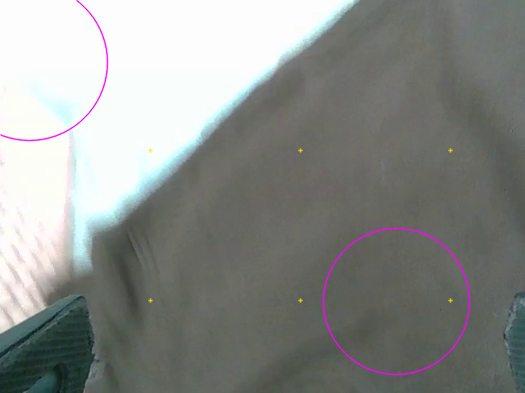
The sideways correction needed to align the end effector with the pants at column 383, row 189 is 48 mm to the right.
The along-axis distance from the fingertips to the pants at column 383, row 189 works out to 144 mm.
